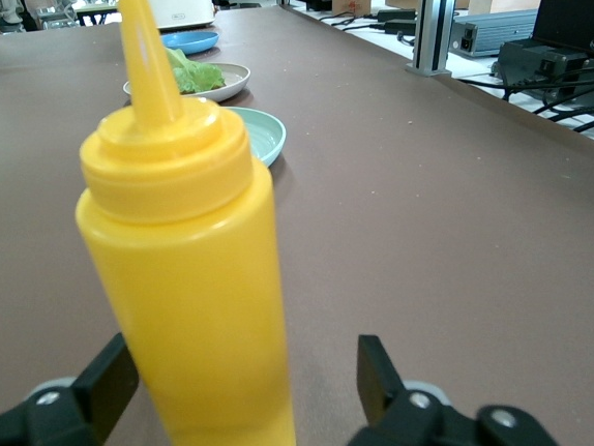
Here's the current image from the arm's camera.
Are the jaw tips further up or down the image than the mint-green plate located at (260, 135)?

down

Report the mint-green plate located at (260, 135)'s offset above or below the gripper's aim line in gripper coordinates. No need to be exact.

up: 4 inches

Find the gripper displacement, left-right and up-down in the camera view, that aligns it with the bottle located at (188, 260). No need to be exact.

left: 0 inches, up: 2 inches

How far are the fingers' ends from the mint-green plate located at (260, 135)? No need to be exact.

12 inches

